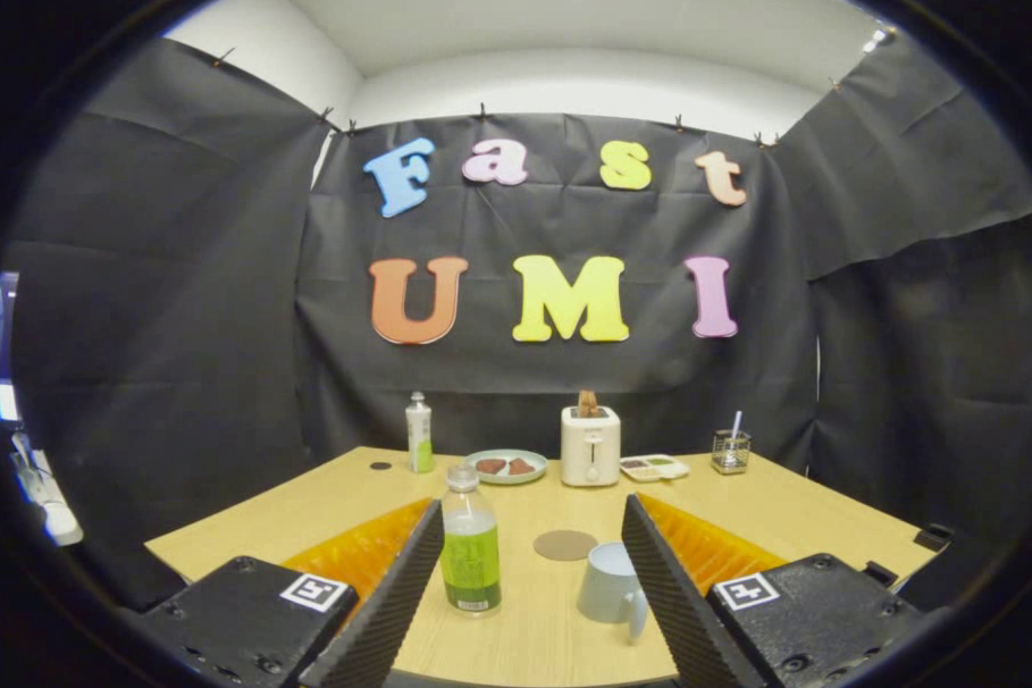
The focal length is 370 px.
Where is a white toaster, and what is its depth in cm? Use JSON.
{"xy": [590, 445], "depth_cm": 73.5}
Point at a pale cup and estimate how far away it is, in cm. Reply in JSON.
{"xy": [610, 584], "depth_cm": 27.4}
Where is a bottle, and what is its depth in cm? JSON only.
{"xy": [471, 540], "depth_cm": 27.6}
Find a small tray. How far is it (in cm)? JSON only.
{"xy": [654, 468], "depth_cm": 80.1}
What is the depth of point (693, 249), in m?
1.08
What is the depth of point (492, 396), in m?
1.04
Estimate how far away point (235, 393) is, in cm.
72.1
